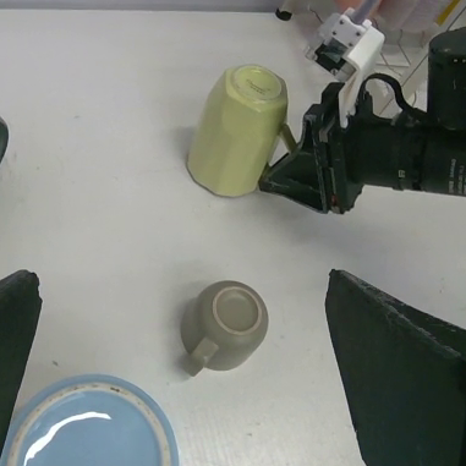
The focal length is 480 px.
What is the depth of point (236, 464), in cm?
36.2
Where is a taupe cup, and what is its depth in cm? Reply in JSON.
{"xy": [225, 324], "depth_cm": 36.4}
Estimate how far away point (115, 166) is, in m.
0.48
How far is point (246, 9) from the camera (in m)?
0.71
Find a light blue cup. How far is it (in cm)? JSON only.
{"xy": [89, 444], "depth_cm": 27.1}
